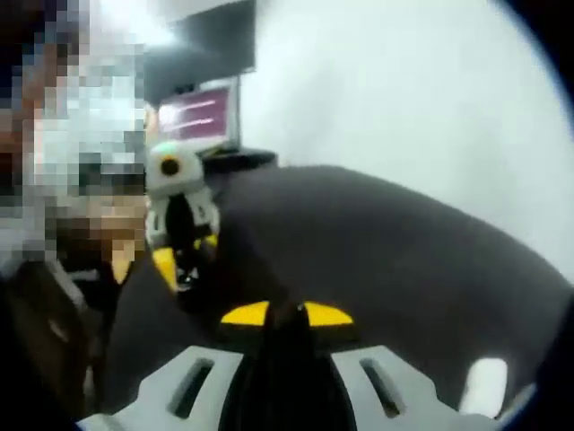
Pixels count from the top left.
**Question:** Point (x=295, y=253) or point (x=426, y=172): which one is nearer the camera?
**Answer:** point (x=295, y=253)

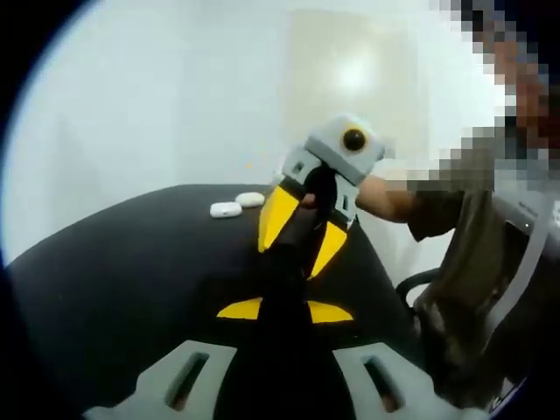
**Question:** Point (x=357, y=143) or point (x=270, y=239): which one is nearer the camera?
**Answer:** point (x=270, y=239)

